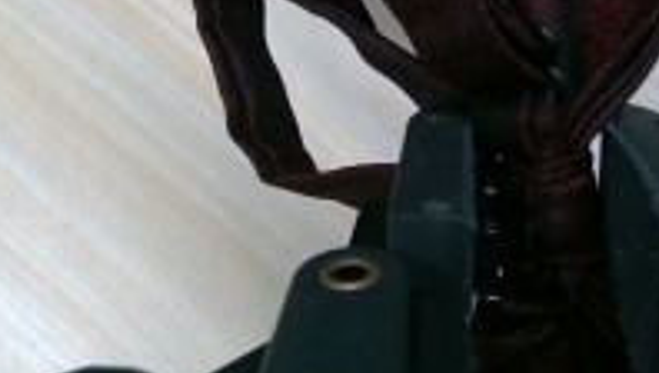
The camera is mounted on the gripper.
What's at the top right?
It's dark reddish-brown fabric, gathered into folds.
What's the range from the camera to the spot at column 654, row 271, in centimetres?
approx. 7.4 cm
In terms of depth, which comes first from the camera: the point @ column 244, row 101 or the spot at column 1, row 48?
the point @ column 244, row 101
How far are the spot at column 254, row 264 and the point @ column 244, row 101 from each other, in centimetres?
approx. 7.0 cm
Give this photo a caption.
Dark gripper fingers close around a gathered piece of dark red fabric.
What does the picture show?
A gripper's dark jaws are around a bunched, dark reddish-brown fabric item with a looped strap, above a pale surface with a streaky, wood-like grain.
